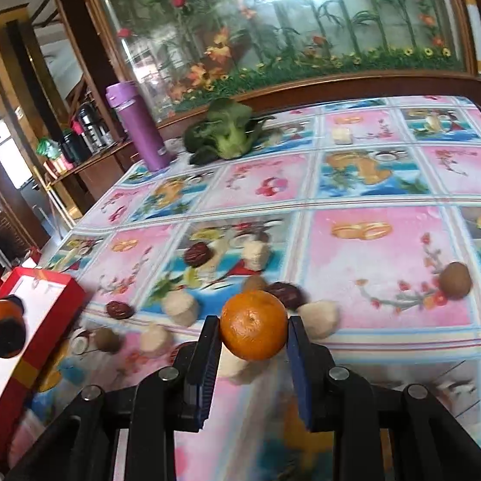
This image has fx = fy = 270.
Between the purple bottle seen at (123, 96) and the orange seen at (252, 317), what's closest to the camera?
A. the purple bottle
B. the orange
B
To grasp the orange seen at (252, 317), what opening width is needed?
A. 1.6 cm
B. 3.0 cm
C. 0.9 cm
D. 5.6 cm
B
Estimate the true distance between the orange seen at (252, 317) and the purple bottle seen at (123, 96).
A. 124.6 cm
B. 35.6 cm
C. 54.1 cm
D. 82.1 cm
C
